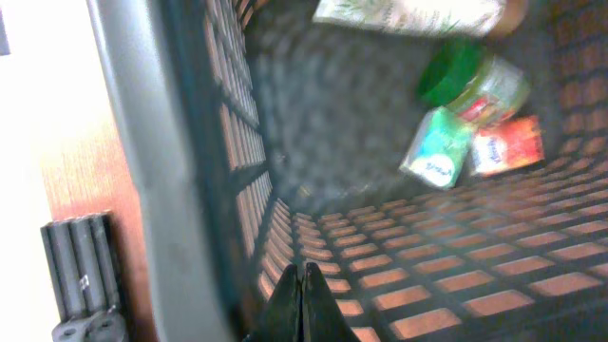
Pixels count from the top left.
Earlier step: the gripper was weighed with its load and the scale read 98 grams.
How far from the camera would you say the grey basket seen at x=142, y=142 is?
~8.1 centimeters
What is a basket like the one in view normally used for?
Holding or carrying items
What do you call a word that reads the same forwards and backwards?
A palindrome
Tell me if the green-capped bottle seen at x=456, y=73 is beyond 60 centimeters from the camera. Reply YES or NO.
NO
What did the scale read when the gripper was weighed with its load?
The scale read 98 grams.
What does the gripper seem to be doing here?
It seems to be reaching into a basket to pick up or place small items.
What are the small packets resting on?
The bottom of a dark basket
